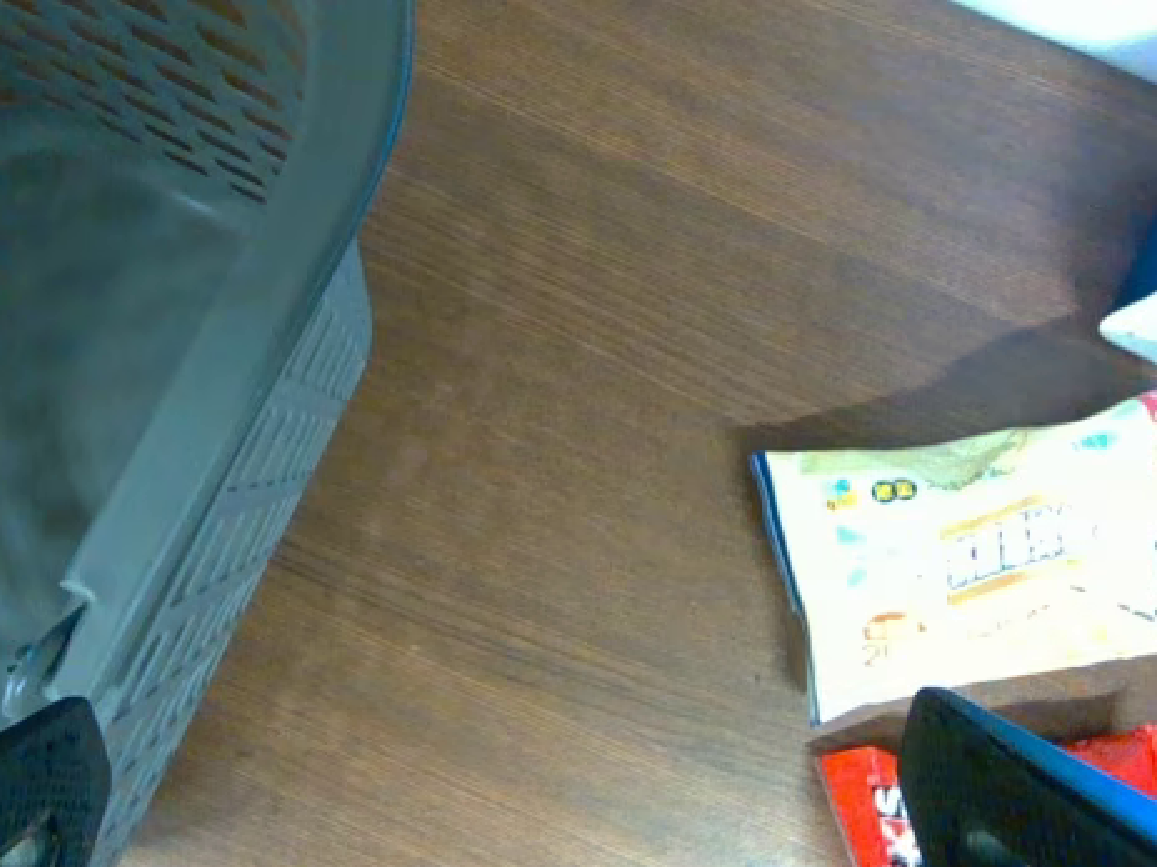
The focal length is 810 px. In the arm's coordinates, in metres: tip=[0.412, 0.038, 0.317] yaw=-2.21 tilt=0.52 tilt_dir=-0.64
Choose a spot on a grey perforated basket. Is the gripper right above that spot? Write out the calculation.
Grey perforated basket: pixel (43, 186)
Going straight down, the gripper lands at: (506, 557)
Error right in the picture ≈ -0.234 m
Error up in the picture ≈ 0.182 m
Picture right, in the arm's axes = (cos(yaw), sin(yaw)) = (cos(-2.21), sin(-2.21)) = (-0.597, -0.803)
Picture up, in the arm's axes = (-sin(yaw), cos(yaw)) = (0.803, -0.597)
Move = error right · picture right + error up · picture up = -0.234 · (-0.597, -0.803) + 0.182 · (0.803, -0.597) = (0.286, 0.079) m
Target = tip + move = (0.412, 0.038) + (0.286, 0.079) = (0.698, 0.117) m
Length of the move = √(0.286² + 0.079²) = 0.297 m
Lined up (within 0.02 m)? 0.297 ≥ 0.02, so no
